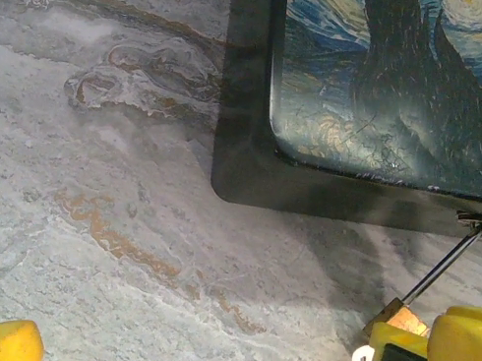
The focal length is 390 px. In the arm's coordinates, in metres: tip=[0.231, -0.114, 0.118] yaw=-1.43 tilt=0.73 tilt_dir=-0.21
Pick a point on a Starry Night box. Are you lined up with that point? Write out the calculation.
Starry Night box: pixel (393, 118)
Where the gripper would land if lowered vertically: (170, 312)
Offset right in the image ≈ 0.068 m
Offset up in the image ≈ 0.073 m
Image right, in the arm's axes = (cos(yaw), sin(yaw)) = (cos(-1.43), sin(-1.43)) = (0.140, -0.990)
Image up, in the arm's axes = (-sin(yaw), cos(yaw)) = (0.990, 0.140)
Move = offset right × image right + offset up × image up = 0.068 × (0.140, -0.990) + 0.073 × (0.990, 0.140) = (0.082, -0.057) m
New position = tip + move = (0.231, -0.114) + (0.082, -0.057) = (0.313, -0.171) m
Length of the move = √(0.082² + (-0.057)²) = 0.100 m
Lined up (within 0.02 m)? 0.100 ≥ 0.02, so no
